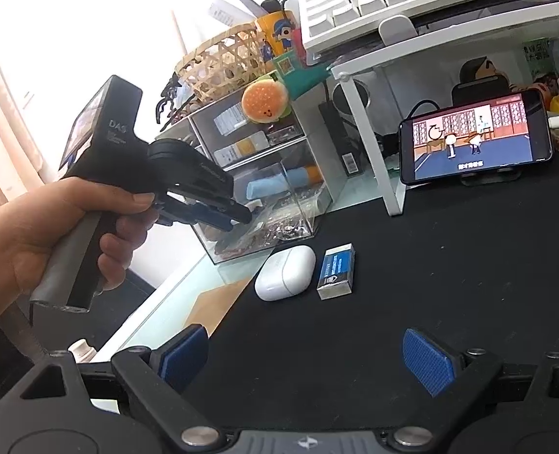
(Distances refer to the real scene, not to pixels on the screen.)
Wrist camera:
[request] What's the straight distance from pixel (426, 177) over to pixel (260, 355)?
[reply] 236mm.
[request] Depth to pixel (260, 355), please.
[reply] 228mm.
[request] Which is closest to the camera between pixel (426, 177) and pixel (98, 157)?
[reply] Pixel (98, 157).
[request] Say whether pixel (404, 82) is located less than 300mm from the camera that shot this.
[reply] Nope.
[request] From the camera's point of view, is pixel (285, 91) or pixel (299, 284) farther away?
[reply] Pixel (285, 91).
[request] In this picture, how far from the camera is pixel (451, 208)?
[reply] 288mm.
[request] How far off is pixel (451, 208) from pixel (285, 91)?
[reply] 221mm.
